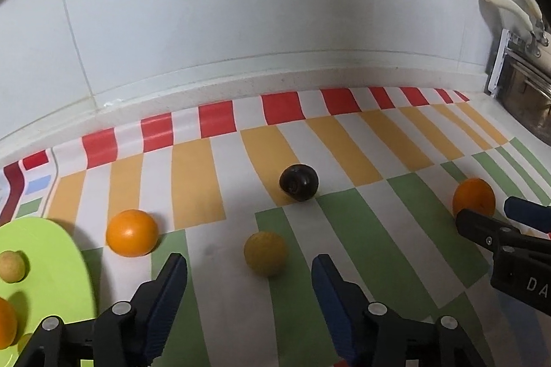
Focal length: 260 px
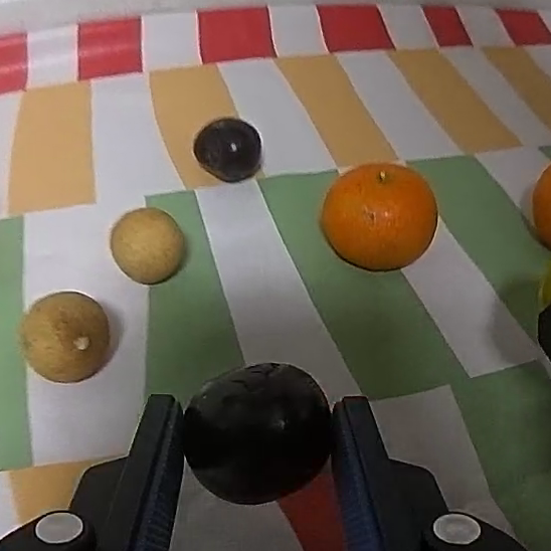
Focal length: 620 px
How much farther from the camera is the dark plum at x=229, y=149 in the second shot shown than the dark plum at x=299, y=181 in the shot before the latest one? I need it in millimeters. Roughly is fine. 69
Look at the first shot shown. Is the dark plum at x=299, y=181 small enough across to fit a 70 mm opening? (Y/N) Y
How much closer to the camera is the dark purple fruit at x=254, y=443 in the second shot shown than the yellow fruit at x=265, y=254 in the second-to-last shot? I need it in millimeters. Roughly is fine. 32
